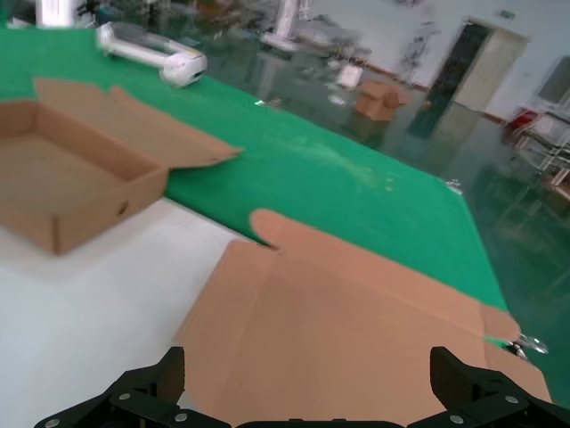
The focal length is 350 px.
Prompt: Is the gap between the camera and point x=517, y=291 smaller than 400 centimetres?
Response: Yes

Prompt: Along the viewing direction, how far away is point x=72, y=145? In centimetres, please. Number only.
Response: 51.6

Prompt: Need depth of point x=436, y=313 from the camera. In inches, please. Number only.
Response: 14.4

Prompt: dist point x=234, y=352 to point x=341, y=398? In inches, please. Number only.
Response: 3.5

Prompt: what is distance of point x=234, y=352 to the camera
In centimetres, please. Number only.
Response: 26.2

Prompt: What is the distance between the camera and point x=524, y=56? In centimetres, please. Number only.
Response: 482.0

